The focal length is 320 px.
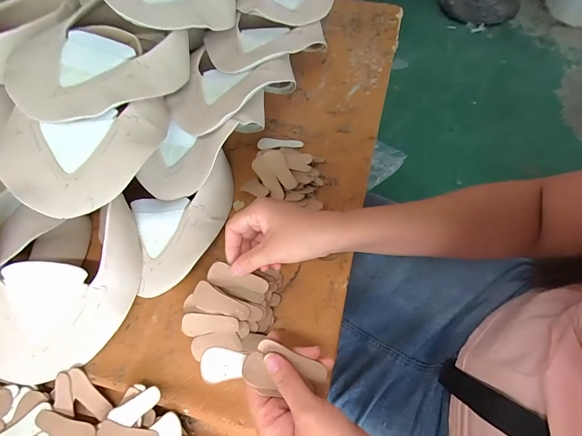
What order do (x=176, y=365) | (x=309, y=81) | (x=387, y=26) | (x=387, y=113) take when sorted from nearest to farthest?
(x=176, y=365), (x=309, y=81), (x=387, y=26), (x=387, y=113)

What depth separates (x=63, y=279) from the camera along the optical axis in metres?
0.309

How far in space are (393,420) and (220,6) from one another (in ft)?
1.791

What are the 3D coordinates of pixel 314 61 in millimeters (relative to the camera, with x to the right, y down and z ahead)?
(38, -250, 508)

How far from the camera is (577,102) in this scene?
51.83 inches

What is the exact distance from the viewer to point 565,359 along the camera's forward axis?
0.819 feet

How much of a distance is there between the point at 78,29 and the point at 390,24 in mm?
463

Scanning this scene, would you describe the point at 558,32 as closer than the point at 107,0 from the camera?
No

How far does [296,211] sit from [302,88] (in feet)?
0.892

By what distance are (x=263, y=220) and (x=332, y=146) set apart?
18.7cm

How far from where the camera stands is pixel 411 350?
15.36 inches

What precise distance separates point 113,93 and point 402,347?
0.425 meters

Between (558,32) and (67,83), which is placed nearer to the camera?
(67,83)

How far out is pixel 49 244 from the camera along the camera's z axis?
1.152 ft

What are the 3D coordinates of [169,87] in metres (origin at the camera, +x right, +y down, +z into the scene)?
(-0.128, -0.138, 0.336)

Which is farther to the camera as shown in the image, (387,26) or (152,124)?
(387,26)

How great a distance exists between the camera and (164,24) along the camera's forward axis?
339 millimetres

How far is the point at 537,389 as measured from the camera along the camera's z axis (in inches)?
9.96

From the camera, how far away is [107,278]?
0.319m

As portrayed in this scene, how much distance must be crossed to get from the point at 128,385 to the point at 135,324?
5.8 centimetres

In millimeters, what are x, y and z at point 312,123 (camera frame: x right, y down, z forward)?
(31, -134, 449)

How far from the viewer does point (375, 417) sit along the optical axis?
372mm

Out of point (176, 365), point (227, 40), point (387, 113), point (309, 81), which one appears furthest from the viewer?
point (387, 113)
